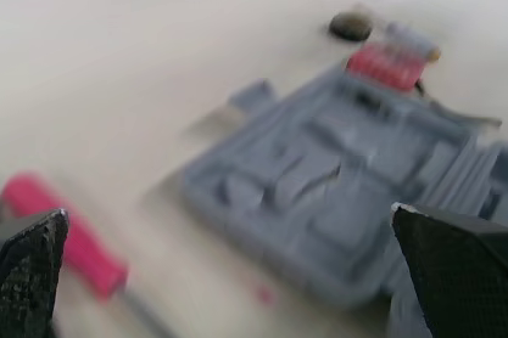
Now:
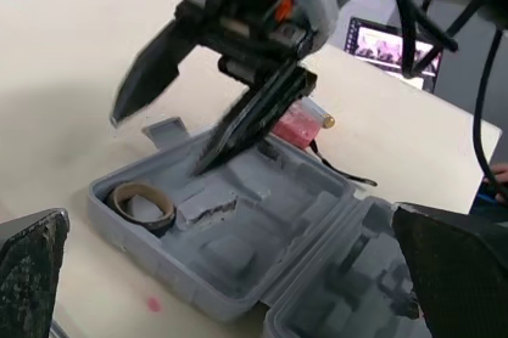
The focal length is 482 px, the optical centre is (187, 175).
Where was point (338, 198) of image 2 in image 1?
[458, 148]
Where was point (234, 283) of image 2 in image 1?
[349, 264]
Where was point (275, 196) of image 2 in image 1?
[384, 155]
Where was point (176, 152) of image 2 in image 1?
[267, 119]
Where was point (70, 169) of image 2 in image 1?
[158, 152]
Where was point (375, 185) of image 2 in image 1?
[500, 124]
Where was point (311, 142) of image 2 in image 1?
[416, 83]
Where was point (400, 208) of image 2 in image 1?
on the gripper
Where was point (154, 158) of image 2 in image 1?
[245, 130]
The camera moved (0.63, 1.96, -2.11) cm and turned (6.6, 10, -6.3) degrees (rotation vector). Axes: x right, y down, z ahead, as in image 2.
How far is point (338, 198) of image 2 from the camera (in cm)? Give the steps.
In image 1: (458, 148)
Lens distortion: small
Corrected for the turn = (458, 148) rotated by (-6.6, -10, 6.3) degrees = (355, 227)
Parallax in y = 227 - 198 = 29 px
Pixels from centre = 227 - 175 = 52 px
Depth = (focal length * move down - pixels from centre * move ahead) / parallax = (482 * 1.96 - 52 * (-2.11)) / 29 = (944.72 - (-109.72)) / 29 = 1054.44 / 29 = 36.4 cm
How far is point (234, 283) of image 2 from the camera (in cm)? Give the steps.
In image 1: (349, 264)
Lens distortion: small
Corrected for the turn = (349, 264) rotated by (-6.6, -10, 6.3) degrees = (250, 331)
Parallax in y = 331 - 283 = 48 px
Pixels from centre = 331 - 175 = 156 px
Depth = (focal length * move down - pixels from centre * move ahead) / parallax = (482 * 1.96 - 156 * (-2.11)) / 48 = (944.72 - (-329.16)) / 48 = 1273.88 / 48 = 26.5 cm
